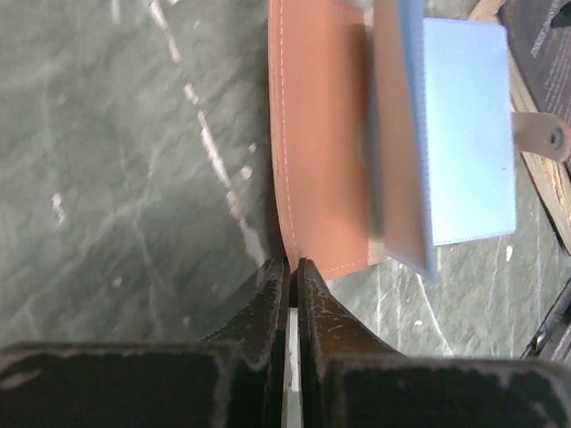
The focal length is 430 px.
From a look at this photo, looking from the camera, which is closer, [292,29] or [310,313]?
[310,313]

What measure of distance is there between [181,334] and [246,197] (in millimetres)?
49

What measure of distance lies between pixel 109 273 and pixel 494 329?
0.759 feet

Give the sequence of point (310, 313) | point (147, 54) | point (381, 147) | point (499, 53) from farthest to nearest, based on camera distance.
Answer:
point (499, 53) > point (381, 147) > point (147, 54) > point (310, 313)

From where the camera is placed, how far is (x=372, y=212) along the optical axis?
0.176m

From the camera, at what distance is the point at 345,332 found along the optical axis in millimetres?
82

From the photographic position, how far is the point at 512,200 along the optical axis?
0.622ft

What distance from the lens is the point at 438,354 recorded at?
220mm

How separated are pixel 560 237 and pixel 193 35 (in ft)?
1.046

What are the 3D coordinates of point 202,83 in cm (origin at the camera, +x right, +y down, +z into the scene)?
(-2.6, -4.1, 13.6)

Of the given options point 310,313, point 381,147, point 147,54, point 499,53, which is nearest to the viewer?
point 310,313

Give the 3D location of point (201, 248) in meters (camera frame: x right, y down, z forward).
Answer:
(-0.027, 0.011, 0.136)

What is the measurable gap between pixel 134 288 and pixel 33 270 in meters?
0.026

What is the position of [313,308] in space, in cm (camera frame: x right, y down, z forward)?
(0.6, 2.2, 9.9)

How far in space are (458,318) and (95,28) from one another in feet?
0.706

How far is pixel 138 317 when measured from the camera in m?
0.124

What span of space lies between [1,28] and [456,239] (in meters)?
0.169

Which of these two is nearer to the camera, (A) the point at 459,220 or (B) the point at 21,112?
(B) the point at 21,112

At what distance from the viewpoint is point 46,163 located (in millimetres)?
110

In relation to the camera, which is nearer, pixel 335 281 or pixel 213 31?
pixel 213 31

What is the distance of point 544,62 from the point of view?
0.873ft

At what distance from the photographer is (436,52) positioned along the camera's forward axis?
174 mm

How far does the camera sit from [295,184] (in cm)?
14.5
